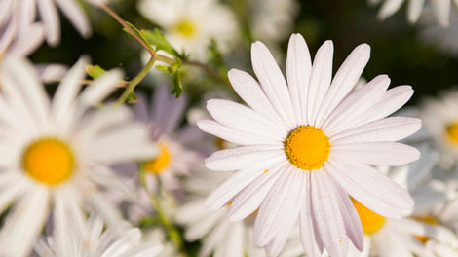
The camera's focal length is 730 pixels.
Question: will need to grip the yellow pollen disc at [49, 161], how wide is it
Reply in plain English.
Answer: The yellow pollen disc at [49, 161]: about 1.2 cm.

Question: In the actual world, the yellow pollen disc at [49, 161] is how far from the daisy at [311, 149]? Reply in plain English.
Answer: The distance is about 6.4 cm.

Question: What distance separates the daisy at [311, 149] from the camera? Reply in plain English.
Answer: Its depth is about 18.8 cm.

